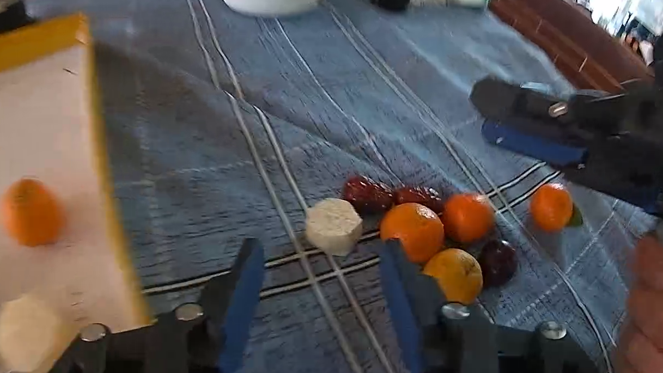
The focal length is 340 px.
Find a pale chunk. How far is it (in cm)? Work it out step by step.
Pixel: (333, 227)
Opposite edges: (305, 227), (363, 227)
Size in pixels = 363 - 305 = 58 px
Real size ≈ 3.1 cm
Distance = focal length · real size / size in pixels = 340 · 3.1 / 58 = 18.2 cm
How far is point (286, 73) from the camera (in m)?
0.276
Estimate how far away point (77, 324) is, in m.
0.114
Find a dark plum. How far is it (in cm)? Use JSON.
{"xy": [497, 261], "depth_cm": 16.9}
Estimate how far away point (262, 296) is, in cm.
15.4
